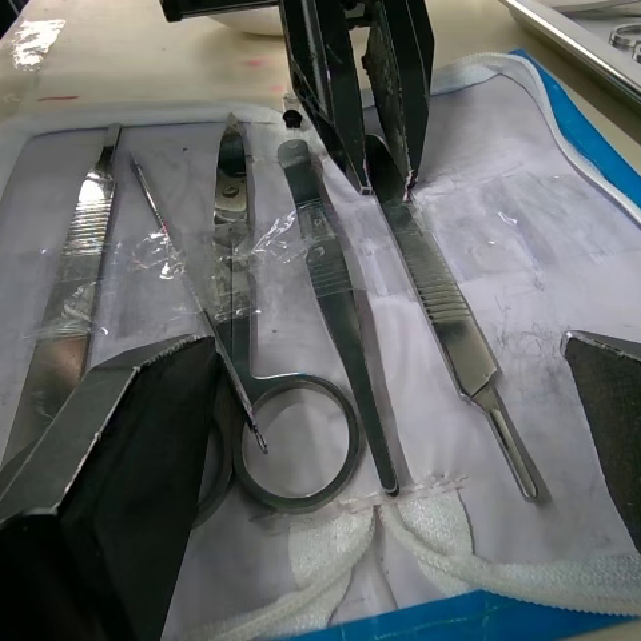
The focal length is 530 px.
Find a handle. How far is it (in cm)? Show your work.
Location: (488, 399)
Endpoints: (482, 389), (537, 498)
Size in pixels = √((537 - 482)² + (498 - 389)²) = 122 px
Physical size ≈ 2.2 cm
Distance = focal length · physical size / size in pixels = 530 · 2.2 / 122 = 9.6 cm
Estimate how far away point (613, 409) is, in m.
0.087
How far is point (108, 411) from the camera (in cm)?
6.3
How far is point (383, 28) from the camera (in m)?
0.145
